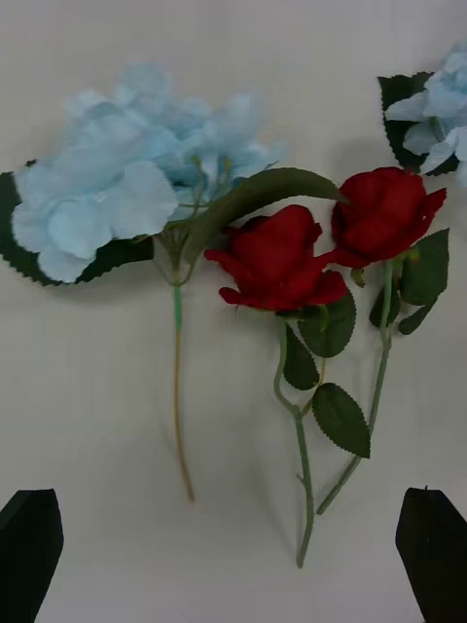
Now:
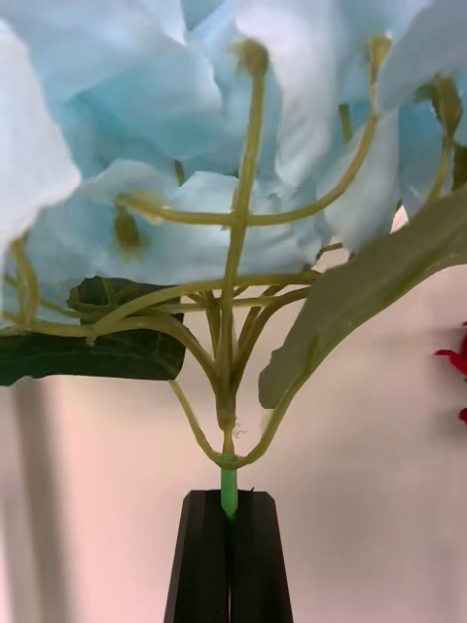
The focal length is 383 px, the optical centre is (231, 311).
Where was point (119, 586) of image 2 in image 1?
out of view
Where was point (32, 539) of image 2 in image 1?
out of view
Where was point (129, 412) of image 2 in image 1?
out of view
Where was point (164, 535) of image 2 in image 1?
out of view
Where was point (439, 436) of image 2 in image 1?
[225, 337]
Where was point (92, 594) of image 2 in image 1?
out of view
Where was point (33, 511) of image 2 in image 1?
out of view
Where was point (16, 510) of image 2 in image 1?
out of view
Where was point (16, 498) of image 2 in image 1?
out of view
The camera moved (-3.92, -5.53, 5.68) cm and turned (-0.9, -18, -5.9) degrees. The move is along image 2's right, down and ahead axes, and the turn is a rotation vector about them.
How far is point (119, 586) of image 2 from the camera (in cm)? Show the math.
In image 1: out of view, so can't triangulate
Estimated depth ≈ 23.4 cm
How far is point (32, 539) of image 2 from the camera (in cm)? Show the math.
In image 1: out of view, so can't triangulate
Estimated depth ≈ 22.8 cm
